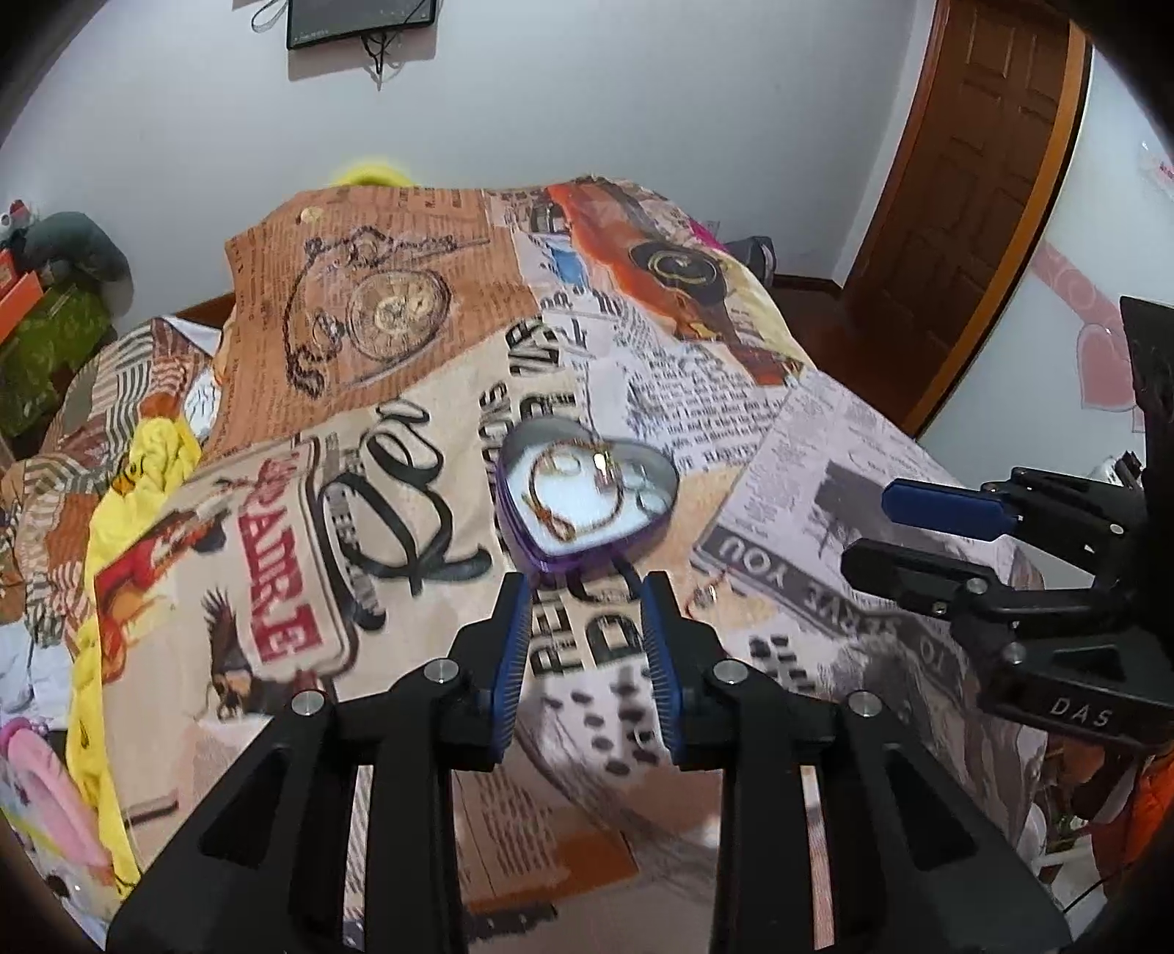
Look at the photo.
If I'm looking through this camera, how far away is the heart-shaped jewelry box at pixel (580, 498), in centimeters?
24.4cm
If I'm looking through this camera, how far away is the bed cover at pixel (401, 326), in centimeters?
47.3cm
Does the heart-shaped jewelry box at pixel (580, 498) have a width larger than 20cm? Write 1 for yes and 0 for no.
0
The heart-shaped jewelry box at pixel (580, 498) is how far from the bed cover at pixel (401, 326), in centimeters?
36.3cm
